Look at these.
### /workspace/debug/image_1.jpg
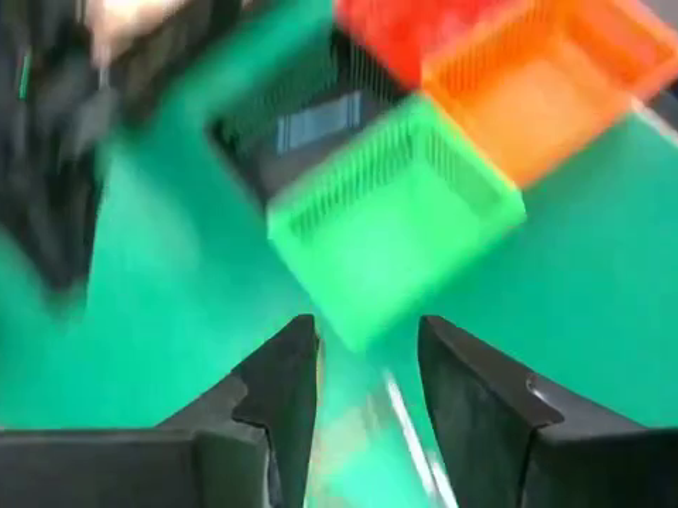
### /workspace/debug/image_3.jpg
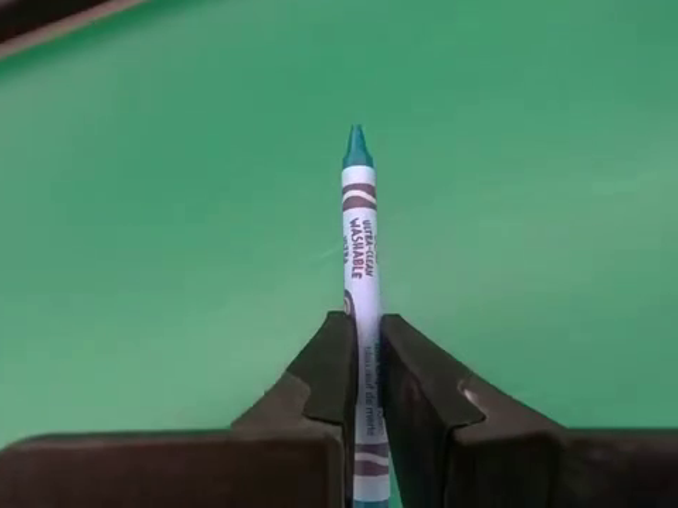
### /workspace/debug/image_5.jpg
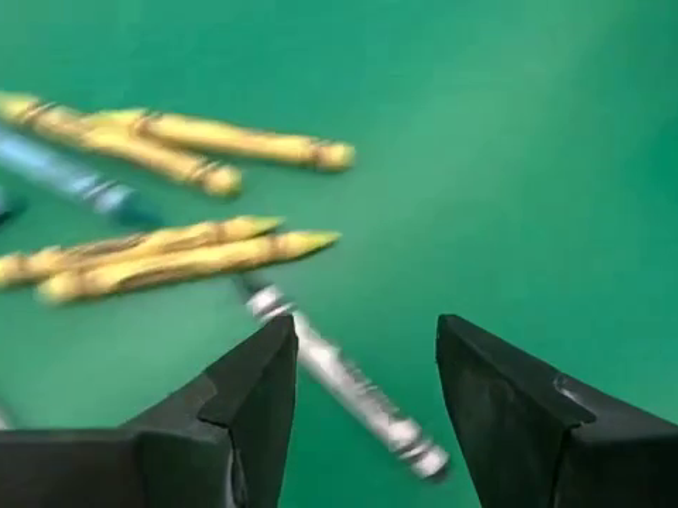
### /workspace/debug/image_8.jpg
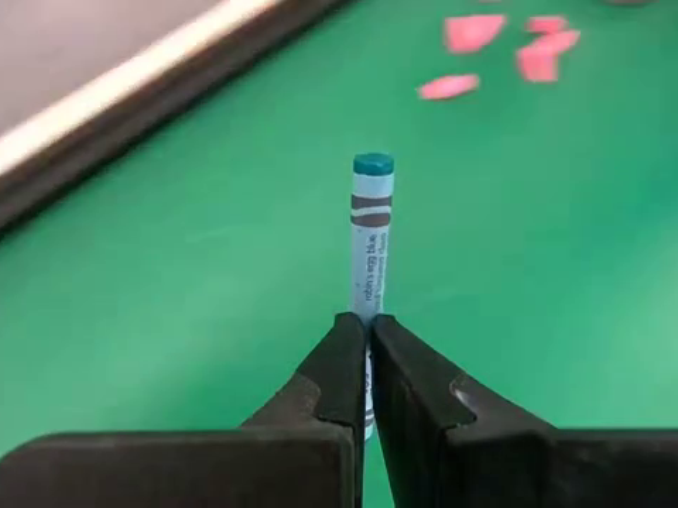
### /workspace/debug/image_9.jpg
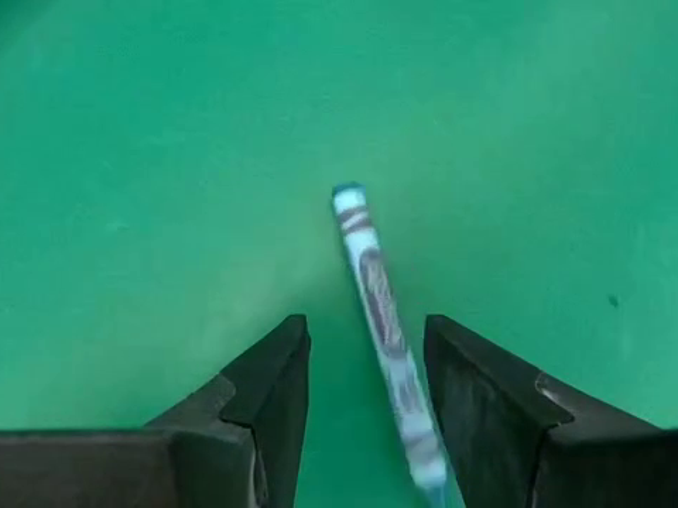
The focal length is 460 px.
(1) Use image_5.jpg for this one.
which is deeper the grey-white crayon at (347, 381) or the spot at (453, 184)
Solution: spot at (453, 184)
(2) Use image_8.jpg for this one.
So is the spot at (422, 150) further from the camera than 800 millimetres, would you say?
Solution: no
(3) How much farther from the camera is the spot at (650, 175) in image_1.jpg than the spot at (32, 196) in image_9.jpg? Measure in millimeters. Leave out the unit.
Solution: 246
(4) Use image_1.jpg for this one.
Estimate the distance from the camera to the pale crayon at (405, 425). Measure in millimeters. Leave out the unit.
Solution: 346
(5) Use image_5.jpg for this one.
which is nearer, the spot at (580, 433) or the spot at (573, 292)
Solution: spot at (580, 433)
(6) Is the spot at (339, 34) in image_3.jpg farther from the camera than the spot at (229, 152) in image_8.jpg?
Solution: no
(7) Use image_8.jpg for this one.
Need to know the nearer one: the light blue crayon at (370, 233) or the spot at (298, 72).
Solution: light blue crayon at (370, 233)
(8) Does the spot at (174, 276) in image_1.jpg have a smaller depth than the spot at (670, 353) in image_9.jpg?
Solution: no
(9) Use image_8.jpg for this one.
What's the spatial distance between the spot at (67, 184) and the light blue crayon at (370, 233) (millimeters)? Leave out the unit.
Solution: 206
